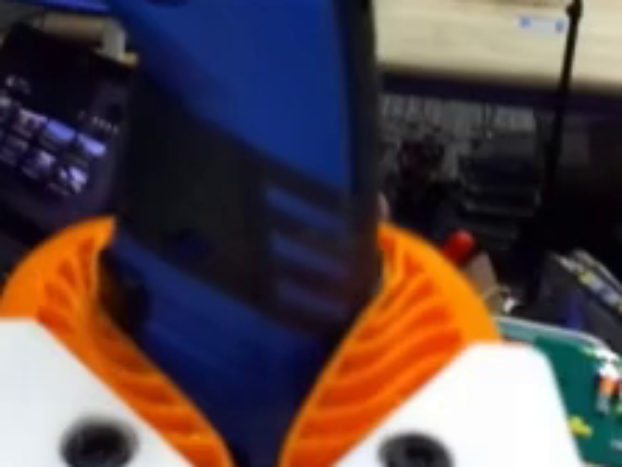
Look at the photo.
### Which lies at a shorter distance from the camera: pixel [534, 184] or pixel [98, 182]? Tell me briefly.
Pretty sure it's pixel [98, 182].

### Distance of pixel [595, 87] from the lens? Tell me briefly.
Looks like 240 cm.

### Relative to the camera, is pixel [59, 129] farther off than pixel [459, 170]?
No

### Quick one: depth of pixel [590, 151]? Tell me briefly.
Close to 300 cm.

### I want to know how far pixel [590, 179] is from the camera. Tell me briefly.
It's about 280 cm away.

